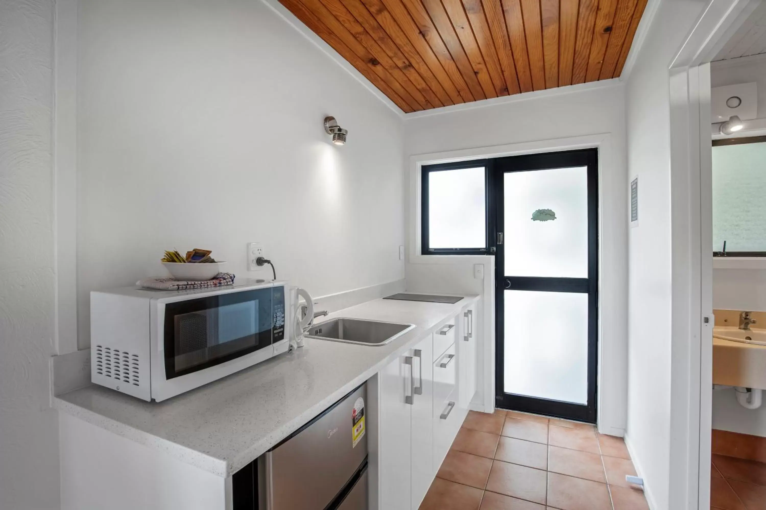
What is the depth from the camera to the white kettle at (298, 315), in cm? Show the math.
Opposite edges: (301, 288), (302, 346)
Physical size across the line of sight ≈ 22.4 cm
Apparent size = √((302 − 301)² + (346 − 288)²) = 58 px
Focal length ≈ 350 px
Distance from the camera = focal length × physical size ÷ apparent size = 350 × 22.4 ÷ 58 = 135.2 cm
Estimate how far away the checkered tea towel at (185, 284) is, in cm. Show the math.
Opposite edges: (136, 285), (235, 277)
Physical size across the line of sight ≈ 26.9 cm
Apparent size = √((235 − 136)² + (285 − 277)²) = 99 px
Distance from the camera = focal length × physical size ÷ apparent size = 350 × 26.9 ÷ 99 = 95.1 cm
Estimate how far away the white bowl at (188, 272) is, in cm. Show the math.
Opposite edges: (162, 264), (221, 264)
Physical size across the line of sight ≈ 17.2 cm
Apparent size = 221 − 162 = 59 px
Distance from the camera = focal length × physical size ÷ apparent size = 350 × 17.2 ÷ 59 = 102.0 cm
